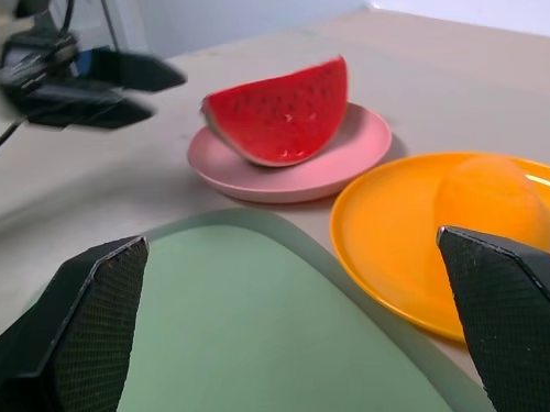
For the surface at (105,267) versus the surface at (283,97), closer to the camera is the surface at (105,267).
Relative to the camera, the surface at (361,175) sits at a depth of 340 mm.
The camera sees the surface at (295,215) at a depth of 330 mm.
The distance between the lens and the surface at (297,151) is 394 mm.
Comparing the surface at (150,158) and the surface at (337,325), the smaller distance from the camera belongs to the surface at (337,325).
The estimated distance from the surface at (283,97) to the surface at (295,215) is 118 mm.
